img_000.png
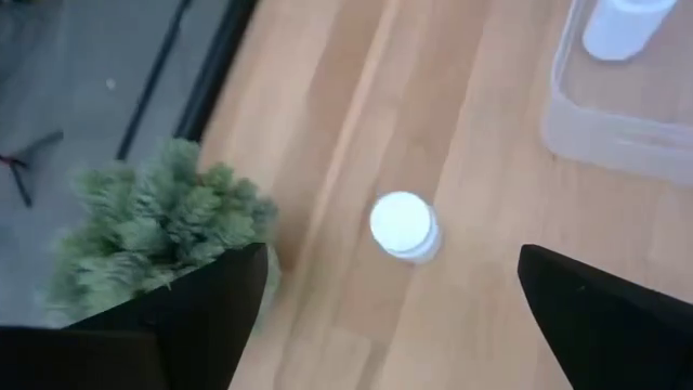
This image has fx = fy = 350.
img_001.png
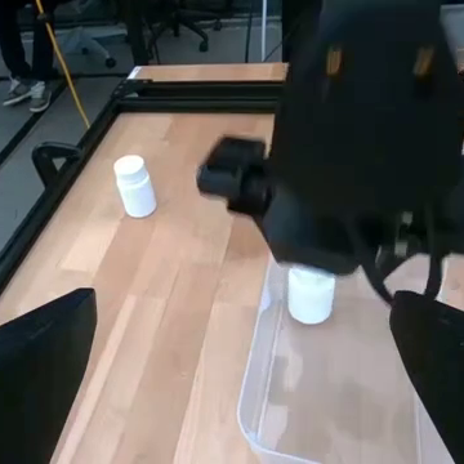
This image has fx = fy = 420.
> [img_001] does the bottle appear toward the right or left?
Left
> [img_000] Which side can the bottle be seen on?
Right
